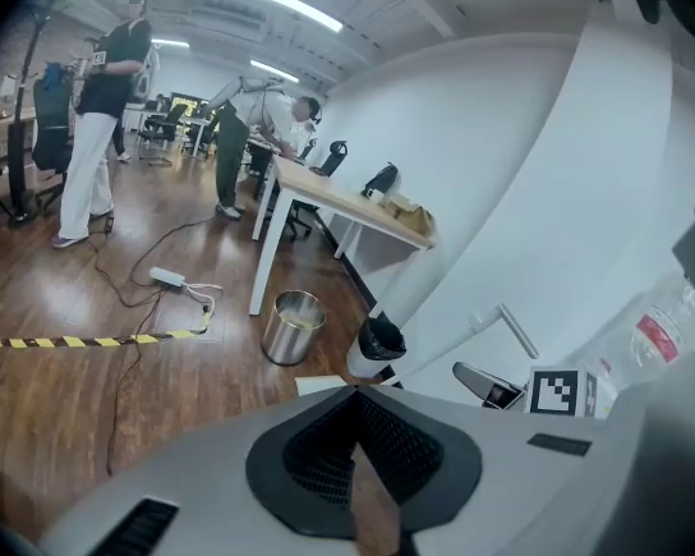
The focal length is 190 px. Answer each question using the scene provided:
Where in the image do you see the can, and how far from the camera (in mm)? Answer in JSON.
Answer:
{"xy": [291, 326], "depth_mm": 749}

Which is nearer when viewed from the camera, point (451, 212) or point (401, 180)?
point (451, 212)

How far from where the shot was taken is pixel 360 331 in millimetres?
989

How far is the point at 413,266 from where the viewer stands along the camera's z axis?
4.373 ft

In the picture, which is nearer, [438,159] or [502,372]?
[502,372]

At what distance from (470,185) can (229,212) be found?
2.108 meters

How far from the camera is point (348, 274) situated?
1.977 m

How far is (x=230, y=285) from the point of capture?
1.123 m

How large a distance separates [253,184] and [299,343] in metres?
3.349

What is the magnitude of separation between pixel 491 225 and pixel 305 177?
918 millimetres

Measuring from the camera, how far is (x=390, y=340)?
41.89 inches

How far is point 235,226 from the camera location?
5.624ft

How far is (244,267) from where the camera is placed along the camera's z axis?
4.323 ft

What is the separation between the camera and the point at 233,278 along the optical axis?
3.896 ft

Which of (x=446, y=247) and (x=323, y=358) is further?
(x=446, y=247)

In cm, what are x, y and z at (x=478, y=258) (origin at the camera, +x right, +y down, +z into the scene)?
(57.3, -8.8, 73.8)

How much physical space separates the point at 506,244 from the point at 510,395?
2.334ft

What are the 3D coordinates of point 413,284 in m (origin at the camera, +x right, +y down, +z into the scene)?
(0.465, 0.044, 1.312)
